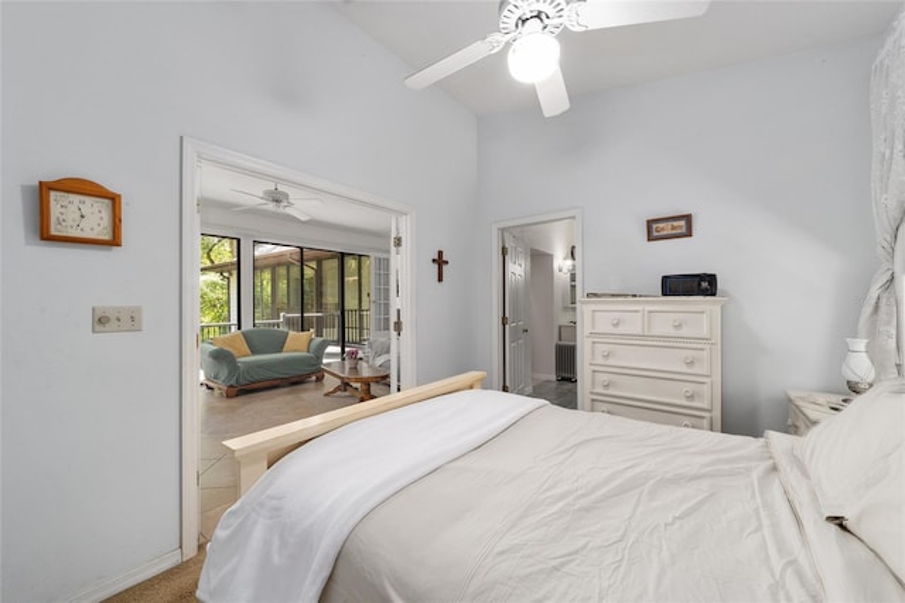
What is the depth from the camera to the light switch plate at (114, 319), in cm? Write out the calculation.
Edges: (91, 319), (142, 319)
Actual span parallel to the image plane ≈ 21.2 cm
Apparent span = 142 − 91 = 51 px
Focal length ≈ 370 px
Depth = focal length × actual span ÷ apparent span = 370 × 21.2 ÷ 51 = 153.8 cm
